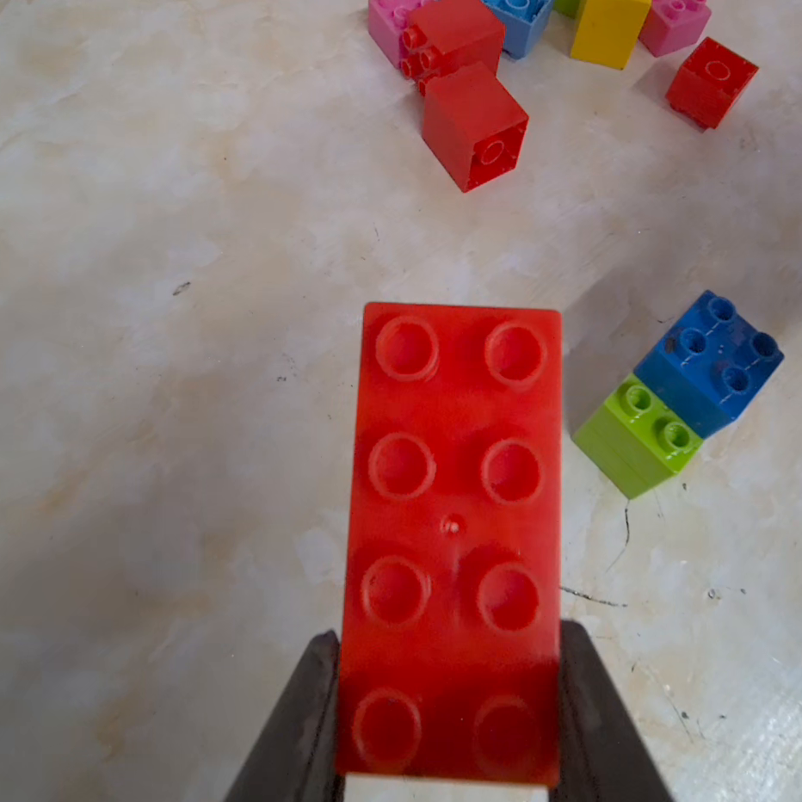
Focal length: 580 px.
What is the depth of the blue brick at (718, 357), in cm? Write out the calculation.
Physical size ~ 3.6 cm
Edges: (671, 409), (749, 324)
Apparent size = sqrt((749 - 671)**2 + (409 - 324)**2) = 115 px
Distance from the camera = focal length * physical size / apparent size = 580 * 3.6 / 115 = 18.2 cm
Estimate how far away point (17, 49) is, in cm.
29.0
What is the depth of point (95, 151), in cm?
26.8
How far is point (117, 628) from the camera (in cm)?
18.8
